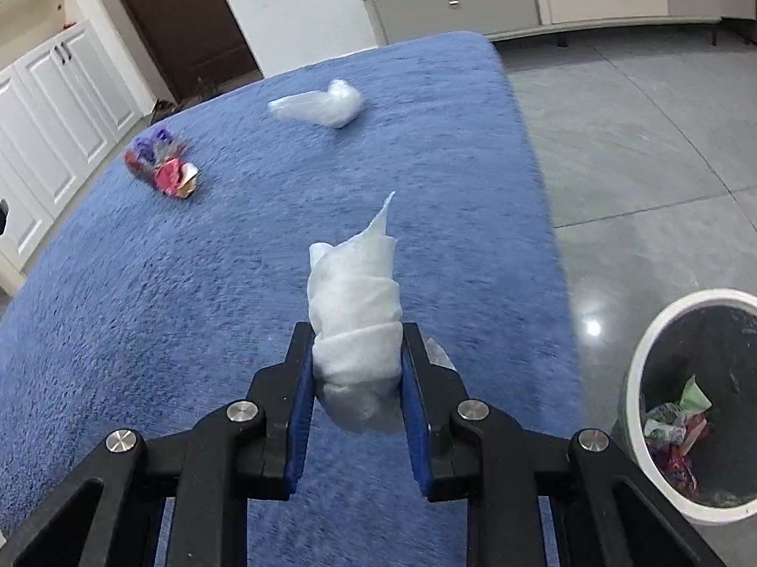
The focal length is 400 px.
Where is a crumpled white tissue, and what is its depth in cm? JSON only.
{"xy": [356, 295], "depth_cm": 11.2}
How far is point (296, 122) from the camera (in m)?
0.392
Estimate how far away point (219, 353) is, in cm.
21.2
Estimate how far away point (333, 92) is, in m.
0.335
